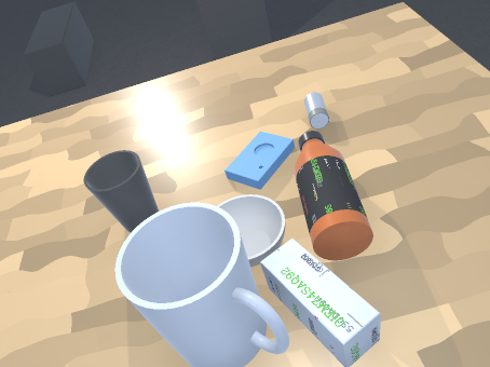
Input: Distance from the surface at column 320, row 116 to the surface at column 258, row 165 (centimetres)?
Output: 11.0 centimeters.
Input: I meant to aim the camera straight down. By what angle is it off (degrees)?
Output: 48°.
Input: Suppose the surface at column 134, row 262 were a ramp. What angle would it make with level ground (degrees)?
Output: 88°.
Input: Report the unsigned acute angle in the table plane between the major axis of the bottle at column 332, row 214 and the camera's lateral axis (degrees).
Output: 85°.
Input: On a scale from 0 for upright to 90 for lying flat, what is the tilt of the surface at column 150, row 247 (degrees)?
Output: 2°.
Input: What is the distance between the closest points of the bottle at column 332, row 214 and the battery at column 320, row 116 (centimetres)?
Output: 5.6 centimeters.
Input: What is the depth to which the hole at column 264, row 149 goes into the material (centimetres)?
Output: 0.3 centimeters.
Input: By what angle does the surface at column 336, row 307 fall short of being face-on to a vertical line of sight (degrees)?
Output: 0°.
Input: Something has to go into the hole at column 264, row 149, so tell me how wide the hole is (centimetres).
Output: 2.6 centimeters.
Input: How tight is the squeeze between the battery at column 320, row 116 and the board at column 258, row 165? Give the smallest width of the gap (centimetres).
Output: 3.8 centimeters.
